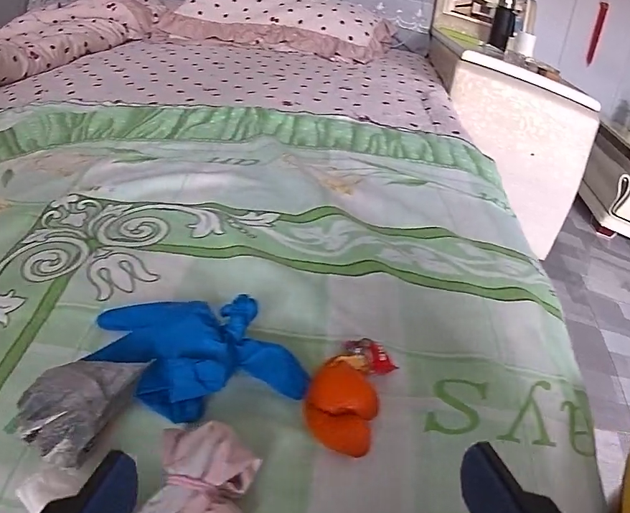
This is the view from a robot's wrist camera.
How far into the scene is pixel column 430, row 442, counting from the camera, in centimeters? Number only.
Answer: 26
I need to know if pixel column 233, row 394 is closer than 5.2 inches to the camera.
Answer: nope
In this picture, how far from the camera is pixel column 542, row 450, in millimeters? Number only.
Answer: 255
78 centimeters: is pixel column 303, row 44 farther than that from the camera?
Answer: yep
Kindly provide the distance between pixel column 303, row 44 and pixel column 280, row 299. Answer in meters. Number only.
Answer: 1.32
